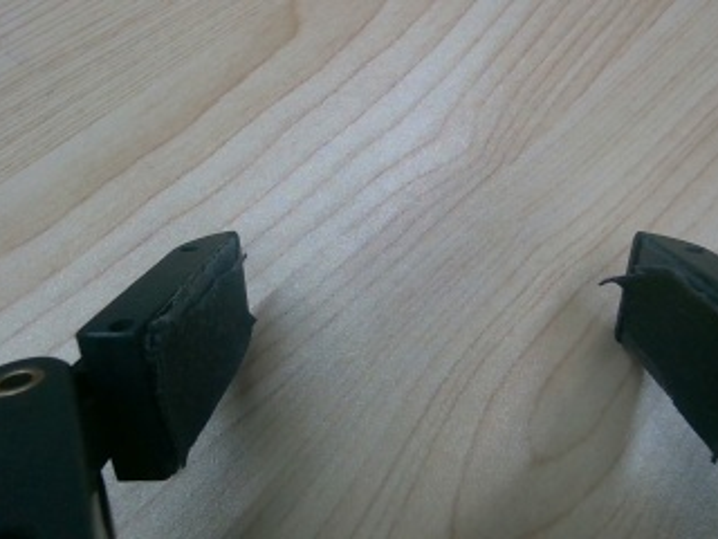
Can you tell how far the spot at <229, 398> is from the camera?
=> 10.0 centimeters
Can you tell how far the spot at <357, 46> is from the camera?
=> 13.9 centimeters
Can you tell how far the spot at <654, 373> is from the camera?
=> 8.0 centimeters
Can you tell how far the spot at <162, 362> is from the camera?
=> 6.5 centimeters
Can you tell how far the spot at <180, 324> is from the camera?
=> 6.9 centimeters
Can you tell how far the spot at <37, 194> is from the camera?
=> 12.3 centimeters
